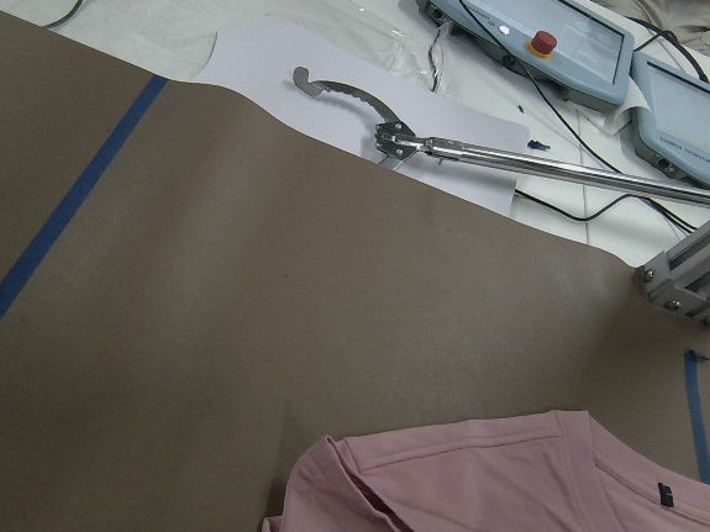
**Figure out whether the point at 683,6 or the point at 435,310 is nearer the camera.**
The point at 435,310 is nearer the lens.

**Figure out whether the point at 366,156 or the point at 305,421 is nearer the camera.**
The point at 305,421 is nearer the lens.

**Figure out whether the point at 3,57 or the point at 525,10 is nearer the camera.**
The point at 3,57 is nearer the lens.

